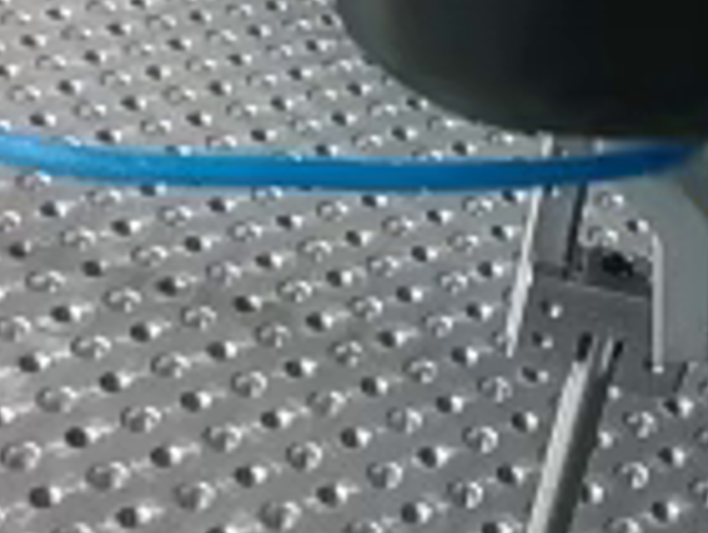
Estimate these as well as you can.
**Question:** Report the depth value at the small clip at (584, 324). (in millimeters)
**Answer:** It's roughly 248 mm from the lens.

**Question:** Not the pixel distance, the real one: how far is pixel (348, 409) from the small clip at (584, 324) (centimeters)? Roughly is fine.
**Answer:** That's roughly 16 cm.

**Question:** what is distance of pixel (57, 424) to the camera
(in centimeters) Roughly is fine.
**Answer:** Depth: 38 cm.

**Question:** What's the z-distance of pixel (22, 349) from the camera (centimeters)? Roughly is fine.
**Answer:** Roughly 40 cm.

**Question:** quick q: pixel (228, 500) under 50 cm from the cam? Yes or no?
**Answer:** Yes

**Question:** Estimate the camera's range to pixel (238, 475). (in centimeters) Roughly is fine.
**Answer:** It's 38 cm away.

